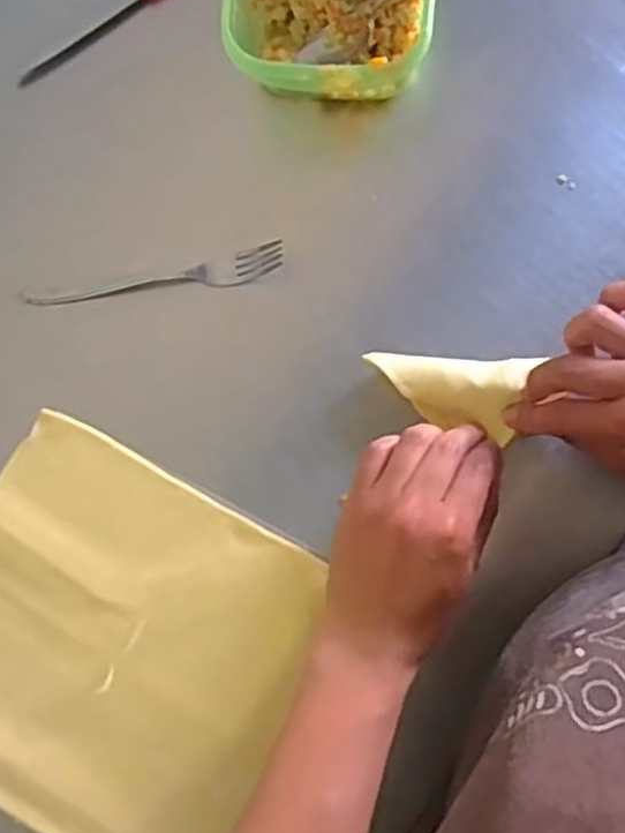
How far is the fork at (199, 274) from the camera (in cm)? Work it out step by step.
Edge pixels: (27, 305), (284, 246)
Real size ≈ 16.7 cm
Size in pixels = √((284 − 27)² + (305 − 246)²) = 264 px
Focal length ≈ 820 px
Distance from the camera = focal length × real size / size in pixels = 820 × 16.7 / 264 = 51.9 cm
